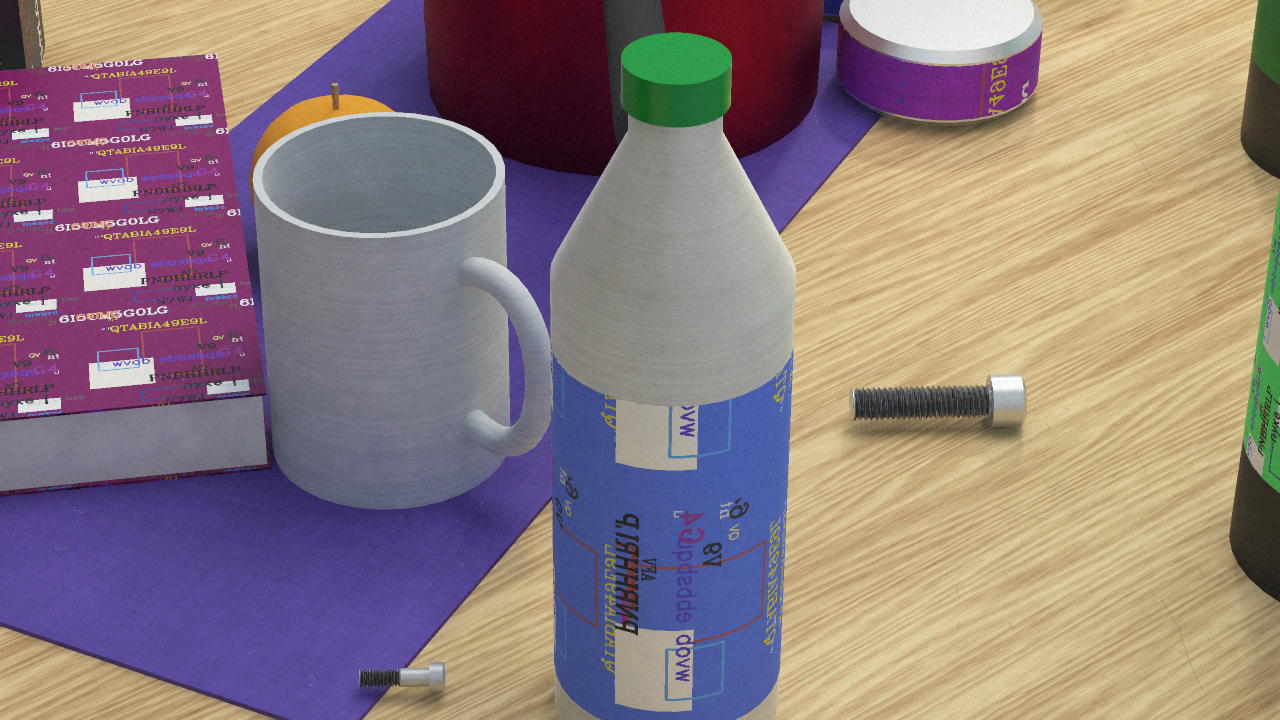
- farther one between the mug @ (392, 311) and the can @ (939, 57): The can
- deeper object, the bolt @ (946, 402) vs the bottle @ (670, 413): The bolt
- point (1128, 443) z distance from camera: 103.7 centimetres
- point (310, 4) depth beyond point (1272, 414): 37.7 centimetres
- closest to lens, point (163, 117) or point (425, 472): Point (425, 472)
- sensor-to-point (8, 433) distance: 99.2 centimetres
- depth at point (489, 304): 97.9 centimetres
